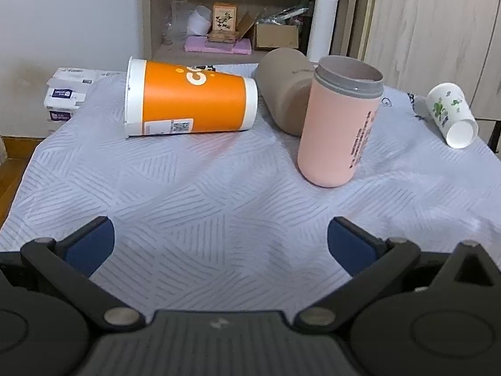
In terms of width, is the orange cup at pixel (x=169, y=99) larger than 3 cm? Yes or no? yes
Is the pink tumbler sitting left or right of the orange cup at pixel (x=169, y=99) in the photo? right
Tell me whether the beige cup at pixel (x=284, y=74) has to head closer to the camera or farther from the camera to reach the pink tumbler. closer
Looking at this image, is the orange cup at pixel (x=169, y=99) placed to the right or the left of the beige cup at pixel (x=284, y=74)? left
